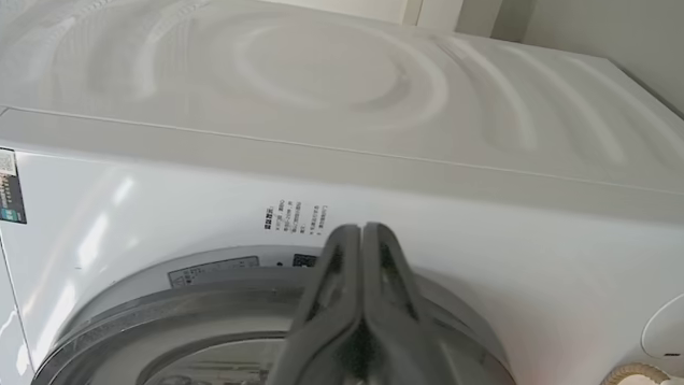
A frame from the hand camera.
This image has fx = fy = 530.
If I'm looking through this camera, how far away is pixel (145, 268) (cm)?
roughly 45.8 cm

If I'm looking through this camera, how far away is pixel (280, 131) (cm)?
roughly 43.7 cm

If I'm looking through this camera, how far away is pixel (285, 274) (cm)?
roughly 42.9 cm

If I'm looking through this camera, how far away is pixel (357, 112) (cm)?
roughly 48.0 cm

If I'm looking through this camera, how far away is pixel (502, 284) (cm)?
roughly 46.6 cm

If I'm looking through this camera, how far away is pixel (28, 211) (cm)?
roughly 42.1 cm

